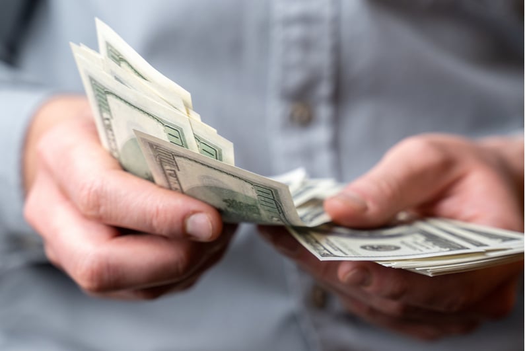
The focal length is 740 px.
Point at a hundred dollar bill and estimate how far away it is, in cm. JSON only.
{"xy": [378, 243], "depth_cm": 35.1}
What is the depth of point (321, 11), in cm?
43.6
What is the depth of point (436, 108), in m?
0.474
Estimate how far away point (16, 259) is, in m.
0.473
